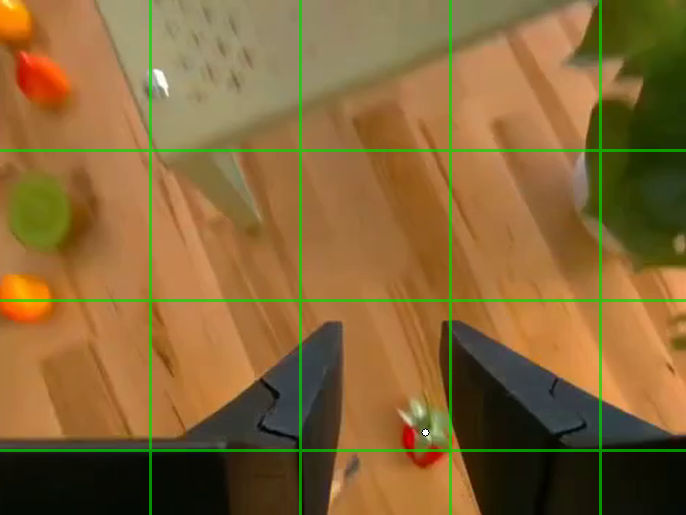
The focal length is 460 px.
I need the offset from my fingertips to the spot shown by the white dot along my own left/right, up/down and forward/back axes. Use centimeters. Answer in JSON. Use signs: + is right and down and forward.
{"right_cm": 3.5, "down_cm": 15.8, "forward_cm": 14.6}
